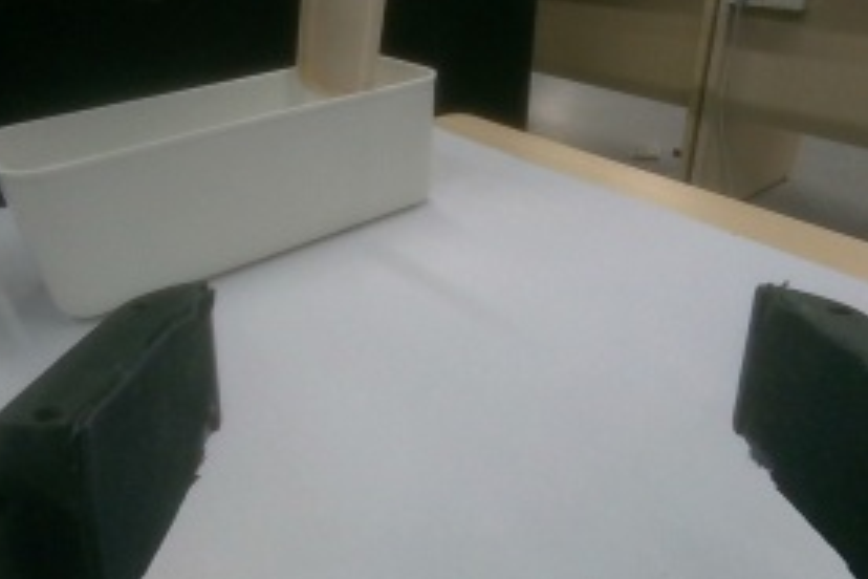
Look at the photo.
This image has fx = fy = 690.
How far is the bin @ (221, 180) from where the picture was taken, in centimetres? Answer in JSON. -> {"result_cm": 40.0}
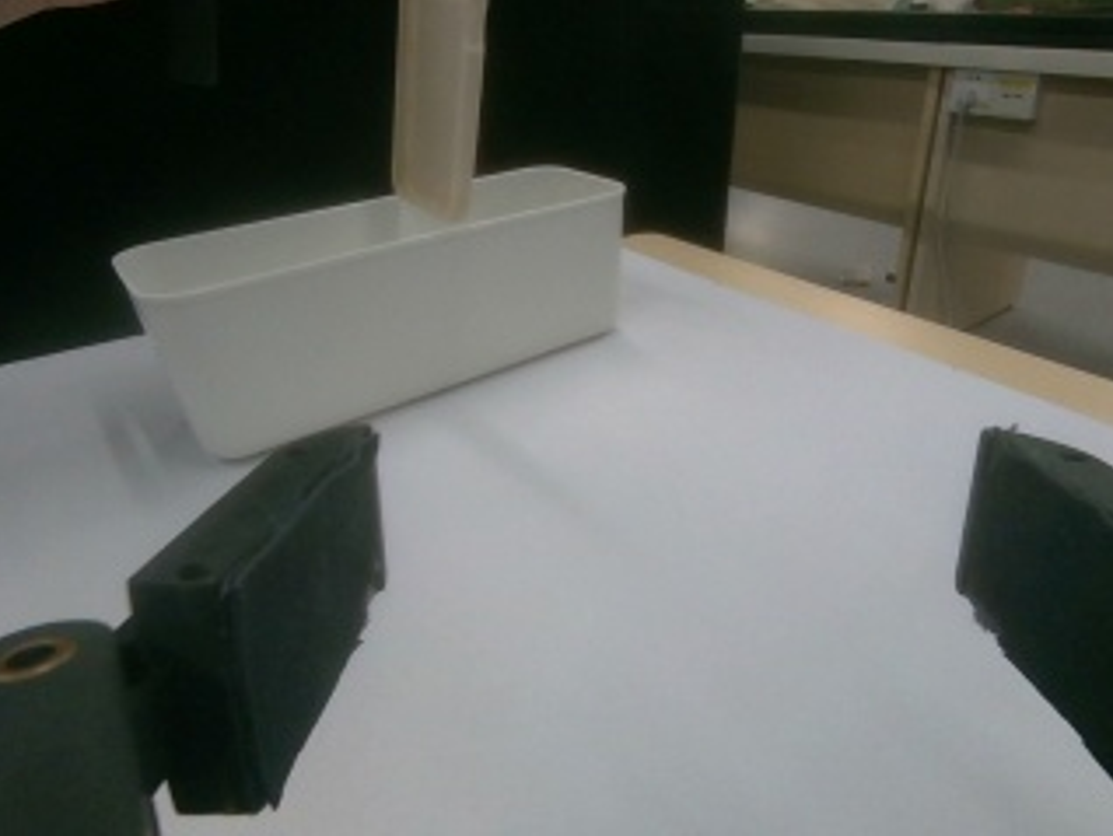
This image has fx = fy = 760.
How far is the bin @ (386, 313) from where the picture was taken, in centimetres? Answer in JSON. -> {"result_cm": 40.1}
